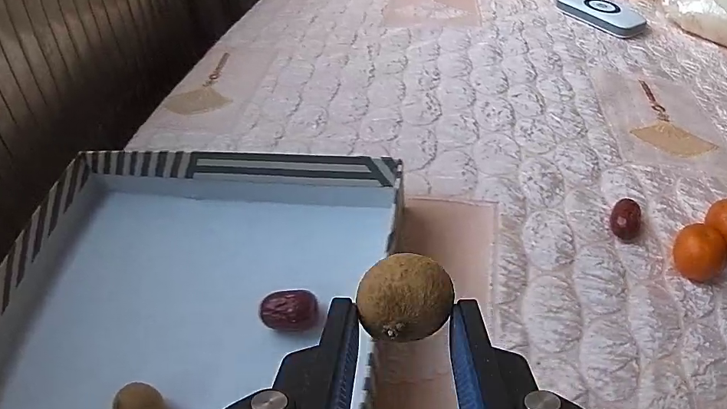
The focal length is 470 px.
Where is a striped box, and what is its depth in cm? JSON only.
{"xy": [231, 166], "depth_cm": 26.4}
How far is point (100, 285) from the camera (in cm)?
23.5
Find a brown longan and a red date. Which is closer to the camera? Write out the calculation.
Brown longan: at (406, 297), depth ≈ 11.5 cm
Red date: at (289, 308), depth ≈ 20.6 cm
Depths: 11.5 < 20.6
Answer: brown longan
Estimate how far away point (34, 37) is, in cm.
32.1
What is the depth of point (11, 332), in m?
0.201
